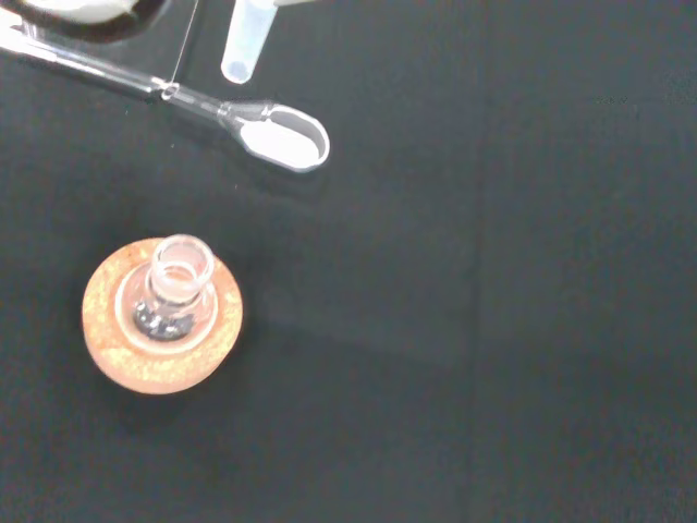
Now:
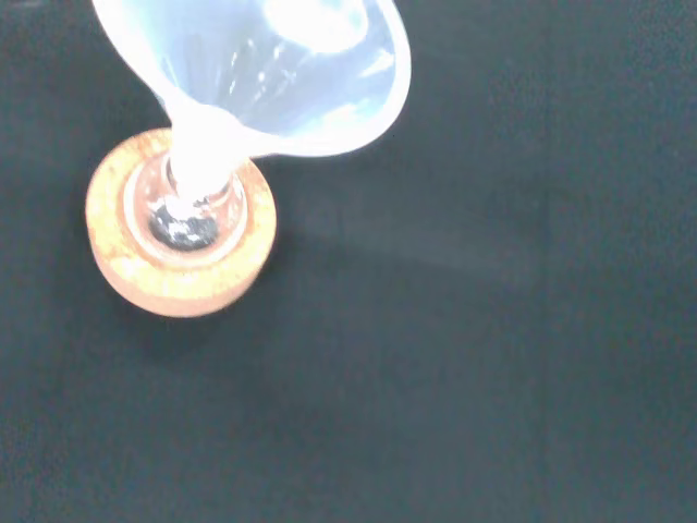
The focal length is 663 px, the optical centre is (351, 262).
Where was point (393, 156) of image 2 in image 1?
[347, 253]
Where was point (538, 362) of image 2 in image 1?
[464, 436]
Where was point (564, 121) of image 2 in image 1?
[497, 223]
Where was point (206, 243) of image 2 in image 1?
[181, 335]
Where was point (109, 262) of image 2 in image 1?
[100, 351]
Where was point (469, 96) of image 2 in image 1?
[415, 201]
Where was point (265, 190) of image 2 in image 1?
[234, 289]
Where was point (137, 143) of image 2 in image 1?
[128, 251]
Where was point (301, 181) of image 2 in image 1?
[266, 275]
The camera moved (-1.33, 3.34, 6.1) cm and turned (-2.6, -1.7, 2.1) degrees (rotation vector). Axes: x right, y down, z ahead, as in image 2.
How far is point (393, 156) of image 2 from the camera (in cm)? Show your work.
In image 1: (347, 253)
Lens distortion: small
Corrected for the turn = (347, 253) rotated by (2.6, 1.7, -2.1) degrees = (366, 223)
Disparity in y = 223 - 156 = 67 px
Pixels from centre = 223 - 262 = -39 px
Depth = (focal length * move down - pixels from centre * move ahead) / disparity = (663 * 3.34 - (-39) * 6.1) / 67 = (2214.42 - (-237.9)) / 67 = 2452.32 / 67 = 36.6 cm
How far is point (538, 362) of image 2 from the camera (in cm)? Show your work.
In image 1: (464, 436)
Lens distortion: small
Corrected for the turn = (464, 436) rotated by (2.6, 1.7, -2.1) degrees = (489, 401)
Disparity in x = 489 - 538 = -49 px
Pixels from centre = 489 - 351 = 138 px
Depth = (focal length * move right - pixels from centre * move ahead) / disparity = (663 * (-1.33) - 138 * 6.1) / (-49) = (-881.79 - 841.8) / (-49) = -1723.59 / (-49) = 35.2 cm
